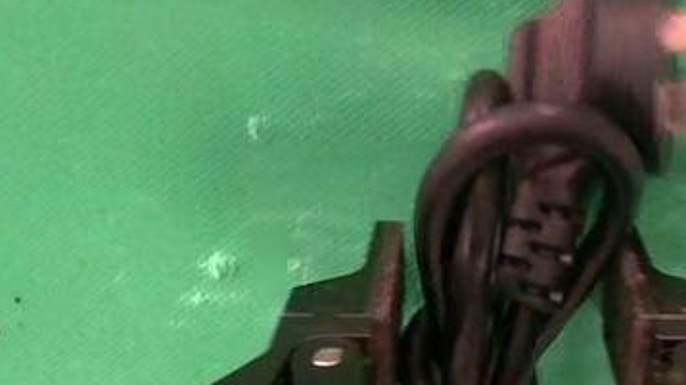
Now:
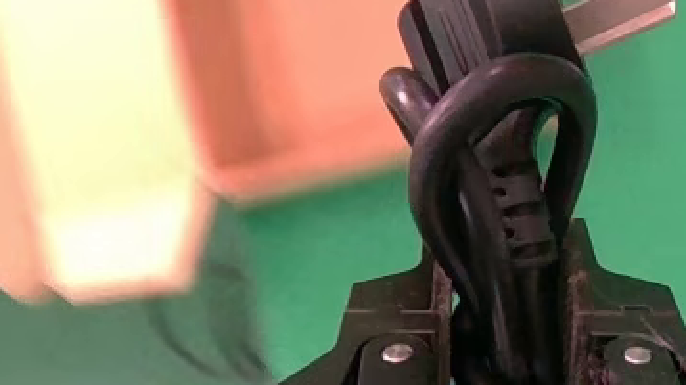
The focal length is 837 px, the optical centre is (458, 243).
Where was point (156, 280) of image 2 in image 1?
out of view
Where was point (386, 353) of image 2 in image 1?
on the gripper
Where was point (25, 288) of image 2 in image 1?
out of view
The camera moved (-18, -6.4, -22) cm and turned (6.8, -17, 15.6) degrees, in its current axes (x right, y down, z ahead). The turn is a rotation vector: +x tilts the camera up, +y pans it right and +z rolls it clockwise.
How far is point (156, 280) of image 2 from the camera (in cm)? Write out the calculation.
Same point in image 1: out of view, so can't triangulate
Depth ≈ 47.7 cm
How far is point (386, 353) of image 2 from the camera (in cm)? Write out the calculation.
Same point in image 1: it moves with the camera, so can't triangulate
Depth ≈ 12.2 cm
